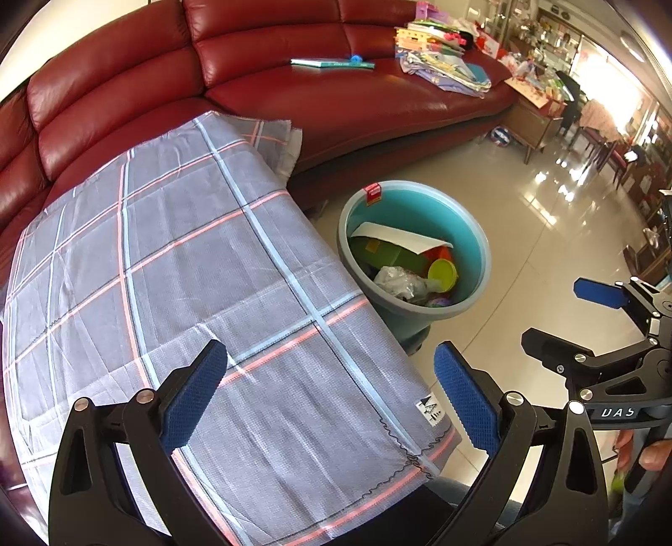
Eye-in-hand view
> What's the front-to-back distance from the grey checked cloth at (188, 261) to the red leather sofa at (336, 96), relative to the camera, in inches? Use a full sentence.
From the camera, the red leather sofa at (336, 96) is more distant than the grey checked cloth at (188, 261) by 14.7 in.
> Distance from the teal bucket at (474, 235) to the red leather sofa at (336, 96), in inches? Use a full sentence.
From the red leather sofa at (336, 96) to the teal bucket at (474, 235) it is 22.0 in.
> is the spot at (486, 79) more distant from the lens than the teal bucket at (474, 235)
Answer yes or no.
Yes.
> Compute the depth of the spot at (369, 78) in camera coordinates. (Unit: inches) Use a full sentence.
Relative to the camera, the spot at (369, 78) sits at a depth of 28.3 in.
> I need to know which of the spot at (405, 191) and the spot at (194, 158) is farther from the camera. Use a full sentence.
Between the spot at (405, 191) and the spot at (194, 158), the one lying at greater depth is the spot at (405, 191).
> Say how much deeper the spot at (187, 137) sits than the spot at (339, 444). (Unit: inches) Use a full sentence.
Seen from the camera, the spot at (187, 137) lies further off than the spot at (339, 444) by about 8.1 in.
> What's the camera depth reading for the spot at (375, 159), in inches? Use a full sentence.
The z-distance from the camera to the spot at (375, 159) is 30.3 in.
